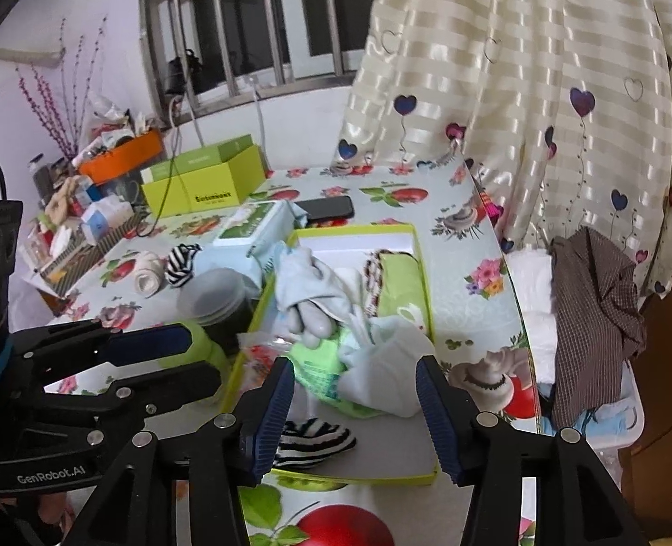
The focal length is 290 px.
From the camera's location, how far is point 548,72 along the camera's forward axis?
31.0 cm

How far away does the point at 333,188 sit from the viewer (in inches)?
22.24

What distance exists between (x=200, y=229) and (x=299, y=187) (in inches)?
8.69

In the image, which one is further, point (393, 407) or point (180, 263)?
point (180, 263)

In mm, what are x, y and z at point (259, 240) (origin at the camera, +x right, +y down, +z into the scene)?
(-84, -36, 315)

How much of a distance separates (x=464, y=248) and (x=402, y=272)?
0.12 metres

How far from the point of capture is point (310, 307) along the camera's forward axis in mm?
214

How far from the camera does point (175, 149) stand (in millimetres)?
728

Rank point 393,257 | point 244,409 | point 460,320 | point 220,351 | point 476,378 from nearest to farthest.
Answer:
point 244,409 → point 476,378 → point 220,351 → point 460,320 → point 393,257

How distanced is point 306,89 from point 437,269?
50.7cm

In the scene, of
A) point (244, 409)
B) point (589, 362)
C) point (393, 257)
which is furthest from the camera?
point (589, 362)

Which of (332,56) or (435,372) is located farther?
(332,56)

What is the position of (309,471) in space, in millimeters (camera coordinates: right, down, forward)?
(-21, 136, 168)

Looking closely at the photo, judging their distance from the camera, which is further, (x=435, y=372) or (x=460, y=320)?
(x=460, y=320)

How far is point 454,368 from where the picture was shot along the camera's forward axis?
0.22 m

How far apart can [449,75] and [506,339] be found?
18.15 inches

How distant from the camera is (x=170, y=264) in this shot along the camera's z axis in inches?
14.06

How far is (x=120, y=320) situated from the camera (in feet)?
1.10

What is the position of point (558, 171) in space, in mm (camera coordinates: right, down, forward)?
(483, -233, 481)

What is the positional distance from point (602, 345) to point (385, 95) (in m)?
0.61

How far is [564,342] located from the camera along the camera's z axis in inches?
14.52

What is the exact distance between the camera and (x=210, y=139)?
690 mm

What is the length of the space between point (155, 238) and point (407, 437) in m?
0.58
